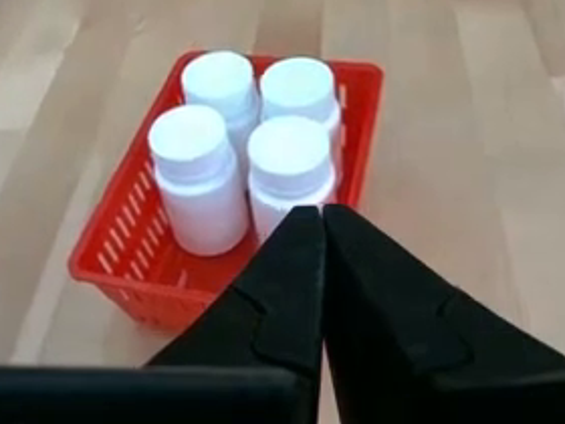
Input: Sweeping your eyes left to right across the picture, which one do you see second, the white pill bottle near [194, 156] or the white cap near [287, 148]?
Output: the white cap
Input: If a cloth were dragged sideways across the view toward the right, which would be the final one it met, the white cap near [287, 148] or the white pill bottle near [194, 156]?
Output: the white cap
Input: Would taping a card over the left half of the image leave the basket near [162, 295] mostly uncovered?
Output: no
